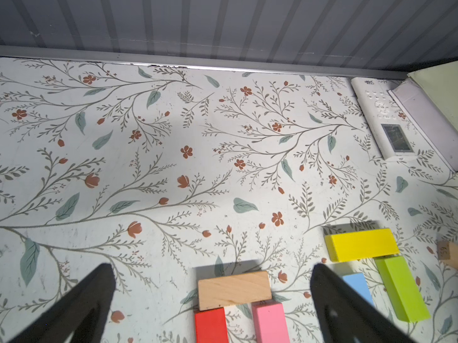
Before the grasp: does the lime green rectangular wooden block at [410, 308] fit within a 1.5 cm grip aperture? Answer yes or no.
No
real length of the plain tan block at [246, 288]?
Estimated 7.5 cm.
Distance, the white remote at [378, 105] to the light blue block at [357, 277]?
I get 27.5 cm.
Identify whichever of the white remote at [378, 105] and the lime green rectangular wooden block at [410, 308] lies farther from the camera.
The more distant is the white remote.
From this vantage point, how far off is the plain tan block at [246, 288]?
About 21.8 cm.
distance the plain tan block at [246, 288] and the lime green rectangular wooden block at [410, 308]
I'd say 19.2 cm.
